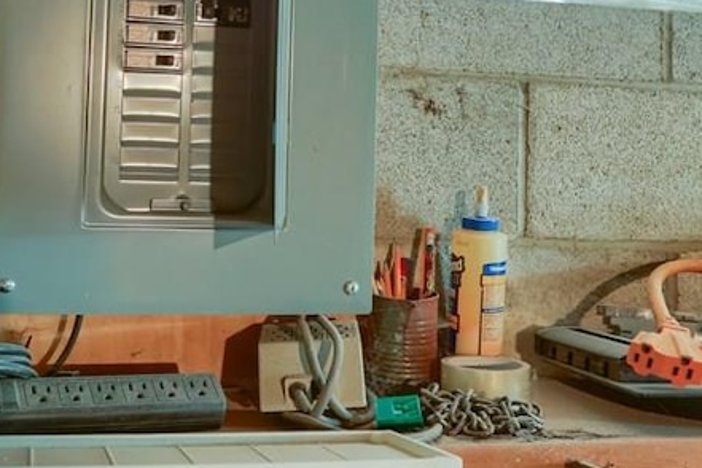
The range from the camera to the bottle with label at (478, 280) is 1.4 metres.
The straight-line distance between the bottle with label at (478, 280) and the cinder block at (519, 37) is 0.3 metres.
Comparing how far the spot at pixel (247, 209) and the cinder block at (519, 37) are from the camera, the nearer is the spot at pixel (247, 209).
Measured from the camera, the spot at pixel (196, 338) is 1.4 metres away.
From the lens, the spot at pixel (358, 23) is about 1.3 metres away.
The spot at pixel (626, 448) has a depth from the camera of 1.3 metres.
